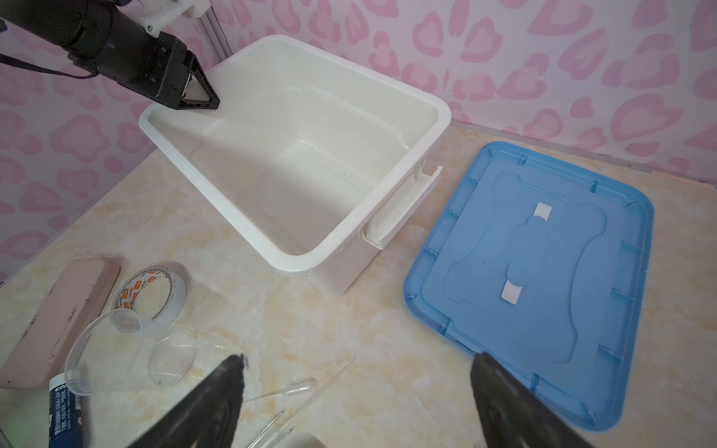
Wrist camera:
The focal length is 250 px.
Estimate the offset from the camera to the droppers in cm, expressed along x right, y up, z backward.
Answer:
(-9.3, -19.1, -30.1)
